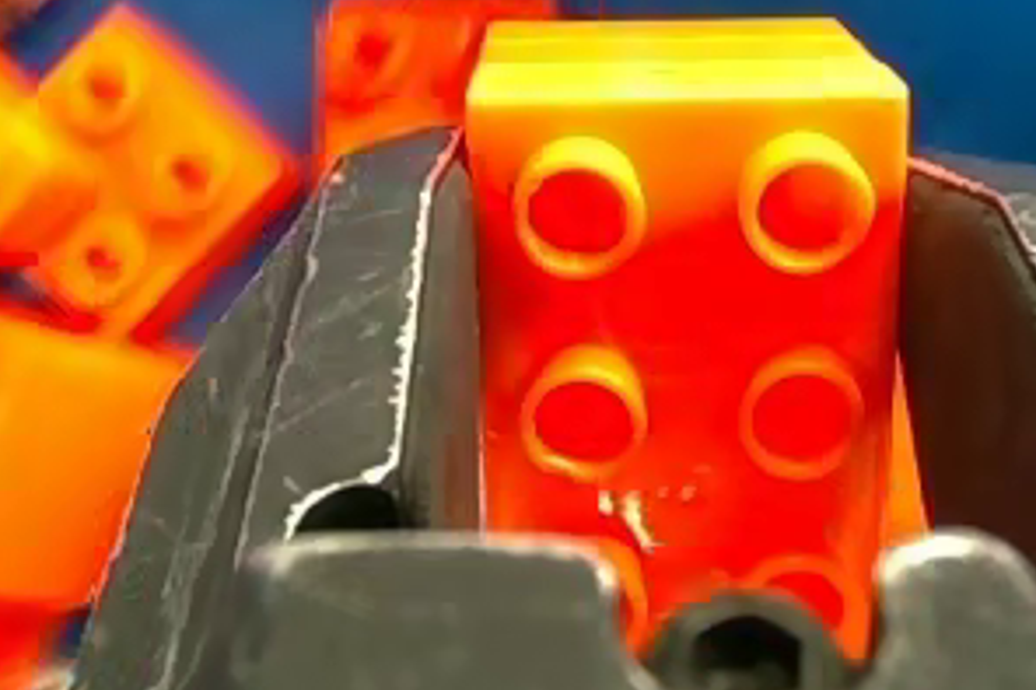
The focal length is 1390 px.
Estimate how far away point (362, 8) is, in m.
0.176
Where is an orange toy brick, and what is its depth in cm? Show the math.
Pixel: (197, 169)
Endpoints: (40, 97), (219, 269)
Size in the image = √((219 - 40)² + (269 - 97)²) = 248 px
Actual size ≈ 3.1 cm
Distance = focal length × actual size / size in the image = 1390 × 3.1 / 248 = 17.4 cm
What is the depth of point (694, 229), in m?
0.096
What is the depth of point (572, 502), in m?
0.102
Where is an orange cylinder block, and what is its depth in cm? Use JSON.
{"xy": [5, 502], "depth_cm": 15.8}
